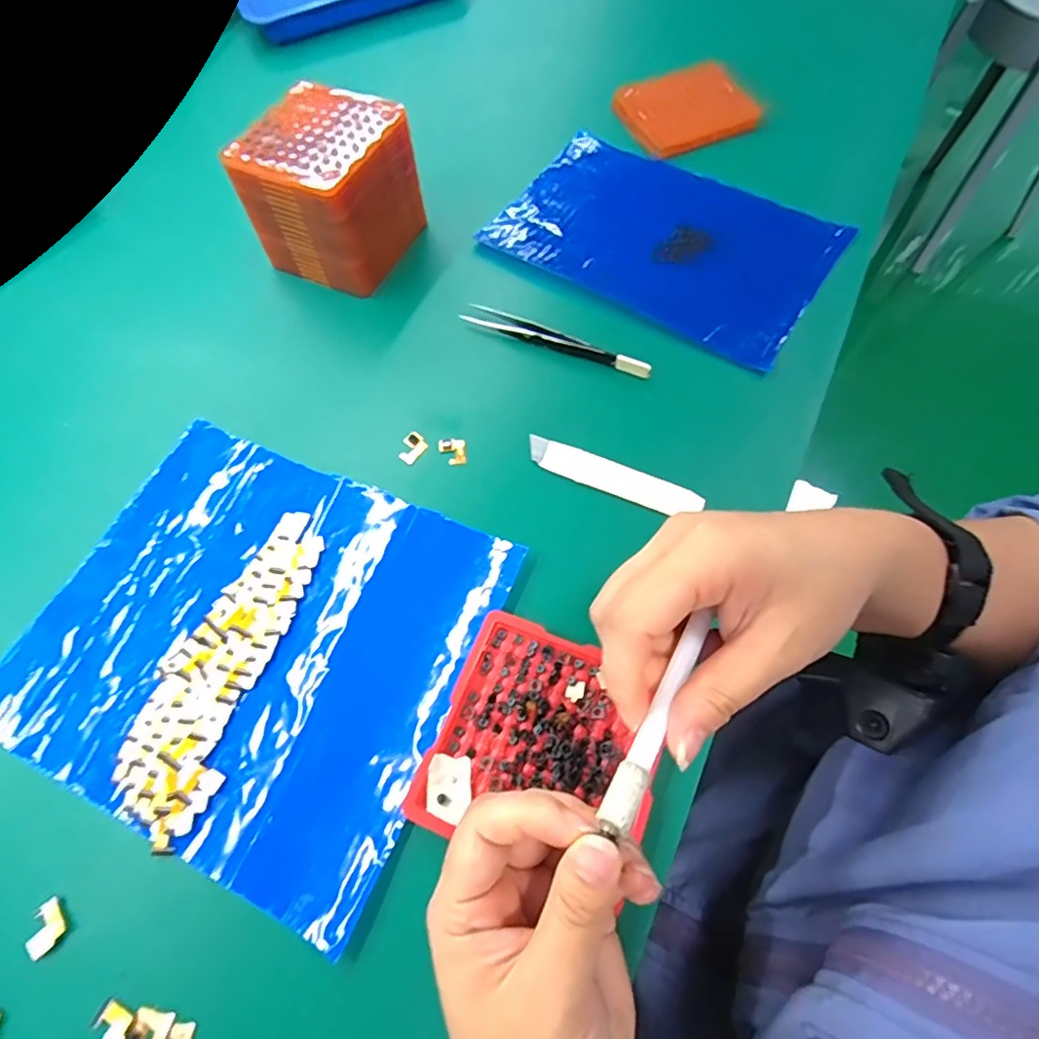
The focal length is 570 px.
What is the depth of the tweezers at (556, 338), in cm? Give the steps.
Edges: (468, 312), (652, 370)
True size across the view ~ 12.3 cm
Size in the image = sqrt((652 - 468)**2 + (370 - 312)**2) = 193 px
Depth = focal length * true size / size in the image = 570 * 12.3 / 193 = 36.3 cm
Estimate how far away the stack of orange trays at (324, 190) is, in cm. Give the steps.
Edges: (323, 84), (323, 285)
True size across the view ~ 13.7 cm
Size in the image = 285 - 84 = 201 px
Depth = focal length * true size / size in the image = 570 * 13.7 / 201 = 38.9 cm
